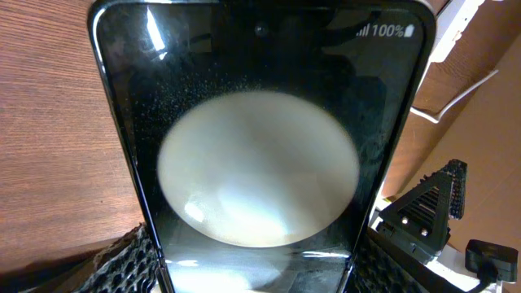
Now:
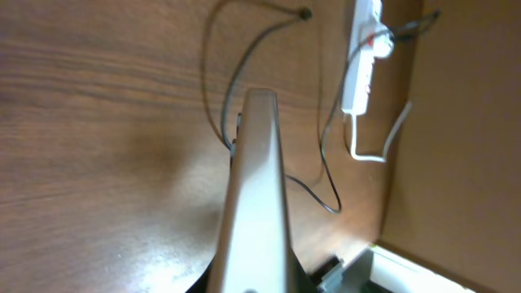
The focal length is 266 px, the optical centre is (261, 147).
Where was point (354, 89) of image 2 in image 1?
[444, 31]
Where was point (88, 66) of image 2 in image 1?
out of view
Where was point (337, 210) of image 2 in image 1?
hidden
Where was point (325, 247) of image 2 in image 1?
hidden
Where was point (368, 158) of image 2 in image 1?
[421, 114]
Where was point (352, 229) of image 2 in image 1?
hidden
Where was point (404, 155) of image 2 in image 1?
[460, 125]
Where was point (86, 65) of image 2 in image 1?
out of view
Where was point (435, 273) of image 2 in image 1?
hidden
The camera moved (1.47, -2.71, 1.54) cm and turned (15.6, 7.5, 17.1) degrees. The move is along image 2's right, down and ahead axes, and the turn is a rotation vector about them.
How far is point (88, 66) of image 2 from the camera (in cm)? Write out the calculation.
Match in image 1: out of view, so can't triangulate
Depth ~ 19.2 cm
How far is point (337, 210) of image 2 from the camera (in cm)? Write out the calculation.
Match in image 1: hidden, so can't triangulate
Depth ~ 55.9 cm
